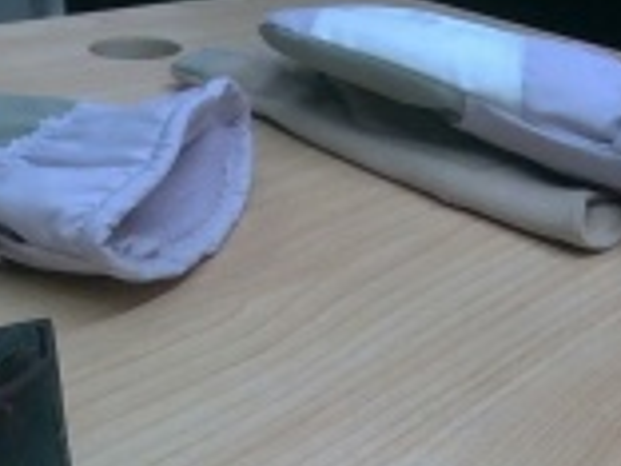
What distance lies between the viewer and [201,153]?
294 mm

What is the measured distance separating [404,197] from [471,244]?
0.044m

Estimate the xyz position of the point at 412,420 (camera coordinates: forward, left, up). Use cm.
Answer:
(20.7, -2.5, -4.6)

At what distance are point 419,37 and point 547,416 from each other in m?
0.180

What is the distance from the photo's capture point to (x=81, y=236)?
0.239m

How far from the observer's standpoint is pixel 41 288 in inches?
10.32

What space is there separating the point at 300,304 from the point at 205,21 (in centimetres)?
35.6

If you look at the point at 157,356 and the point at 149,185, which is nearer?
the point at 157,356

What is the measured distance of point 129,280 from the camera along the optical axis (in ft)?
0.810

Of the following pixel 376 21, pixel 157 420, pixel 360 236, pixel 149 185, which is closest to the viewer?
pixel 157 420

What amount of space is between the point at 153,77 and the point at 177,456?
0.292 metres

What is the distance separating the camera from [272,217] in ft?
1.017

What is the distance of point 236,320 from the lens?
0.812 ft

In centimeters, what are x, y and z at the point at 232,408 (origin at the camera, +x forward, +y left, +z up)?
(21.1, 1.9, -4.3)

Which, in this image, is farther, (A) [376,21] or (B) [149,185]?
(A) [376,21]

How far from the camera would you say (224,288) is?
10.41 inches

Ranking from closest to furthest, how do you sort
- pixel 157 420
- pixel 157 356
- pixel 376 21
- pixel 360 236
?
1. pixel 157 420
2. pixel 157 356
3. pixel 360 236
4. pixel 376 21

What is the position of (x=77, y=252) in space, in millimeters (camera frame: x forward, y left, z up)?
(245, 63, -6)

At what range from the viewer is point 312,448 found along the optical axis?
19.8 cm

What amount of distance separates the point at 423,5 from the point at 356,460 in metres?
0.538

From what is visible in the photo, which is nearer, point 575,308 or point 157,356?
point 157,356

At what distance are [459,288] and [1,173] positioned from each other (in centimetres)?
13.9

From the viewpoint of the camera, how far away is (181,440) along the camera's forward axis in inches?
7.88
